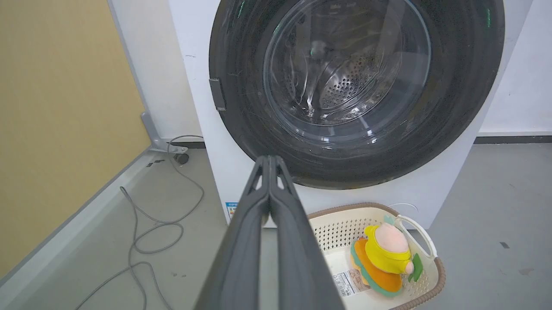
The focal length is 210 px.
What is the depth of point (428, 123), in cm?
40.1
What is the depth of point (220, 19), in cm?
34.0
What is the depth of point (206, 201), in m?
0.832
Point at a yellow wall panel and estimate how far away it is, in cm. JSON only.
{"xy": [55, 107], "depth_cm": 63.9}
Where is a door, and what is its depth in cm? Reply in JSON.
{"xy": [242, 124], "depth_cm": 43.7}
